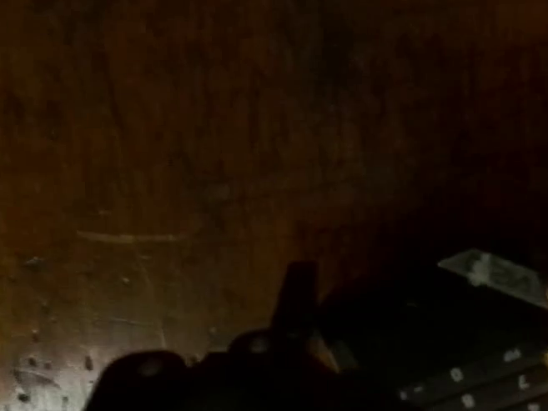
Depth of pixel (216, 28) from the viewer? Its depth is about 17.1 cm.
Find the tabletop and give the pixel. (233, 116)
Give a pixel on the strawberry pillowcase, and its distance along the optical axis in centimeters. I don't see any strawberry pillowcase in this image.
